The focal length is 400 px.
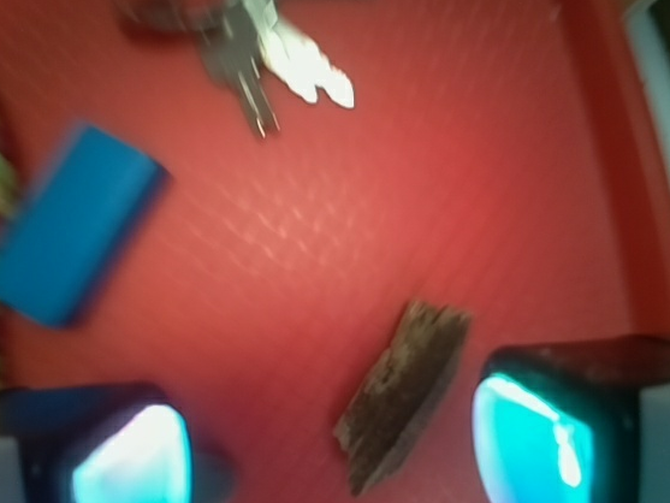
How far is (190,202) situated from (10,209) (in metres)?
0.059

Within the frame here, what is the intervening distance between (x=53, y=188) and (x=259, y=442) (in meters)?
0.107

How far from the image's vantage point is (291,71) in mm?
144

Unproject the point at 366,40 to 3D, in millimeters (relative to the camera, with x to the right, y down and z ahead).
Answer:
(12, -79, 148)

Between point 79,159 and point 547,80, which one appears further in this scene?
point 547,80

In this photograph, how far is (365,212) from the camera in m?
0.142

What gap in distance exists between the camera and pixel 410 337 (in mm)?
131

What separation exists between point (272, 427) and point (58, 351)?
0.077 metres

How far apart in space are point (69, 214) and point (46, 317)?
33mm

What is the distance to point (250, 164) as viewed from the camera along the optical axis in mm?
140

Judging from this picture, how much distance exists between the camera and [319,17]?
0.147 meters

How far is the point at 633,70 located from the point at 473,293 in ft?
0.337

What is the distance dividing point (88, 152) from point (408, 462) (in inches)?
5.89

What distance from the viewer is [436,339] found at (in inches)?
5.01

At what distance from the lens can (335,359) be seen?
0.136 metres

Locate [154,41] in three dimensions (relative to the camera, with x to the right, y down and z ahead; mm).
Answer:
(-65, -76, 141)

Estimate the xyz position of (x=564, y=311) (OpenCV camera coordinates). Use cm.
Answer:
(8.6, 2.2, 14.5)

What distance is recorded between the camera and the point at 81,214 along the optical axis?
123mm

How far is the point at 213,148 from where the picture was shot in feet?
0.458
